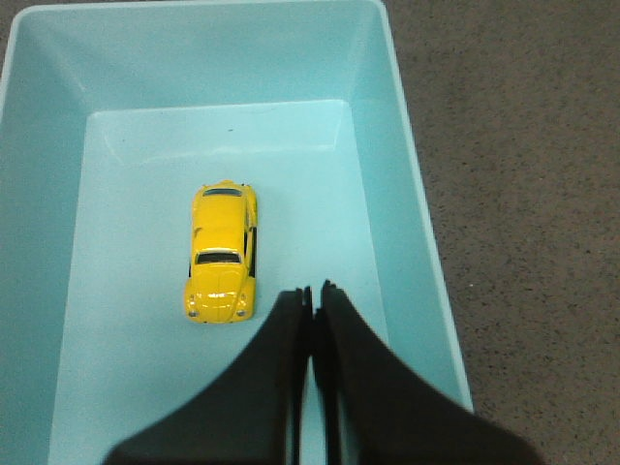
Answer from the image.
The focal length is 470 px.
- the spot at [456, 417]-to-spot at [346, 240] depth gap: 30 cm
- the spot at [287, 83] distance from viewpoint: 39 cm
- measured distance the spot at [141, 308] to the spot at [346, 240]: 16 cm
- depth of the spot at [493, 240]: 37 cm
